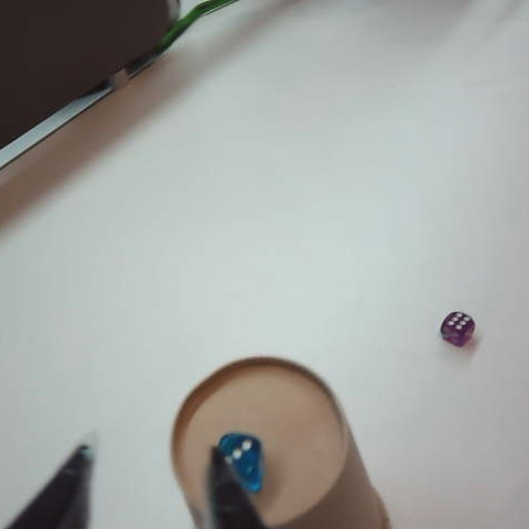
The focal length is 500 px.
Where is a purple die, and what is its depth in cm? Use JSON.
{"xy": [457, 325], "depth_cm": 24.6}
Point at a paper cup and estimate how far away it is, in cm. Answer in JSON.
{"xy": [271, 399], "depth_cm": 15.3}
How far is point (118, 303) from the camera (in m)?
0.339
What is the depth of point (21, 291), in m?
0.378
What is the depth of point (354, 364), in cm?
25.9
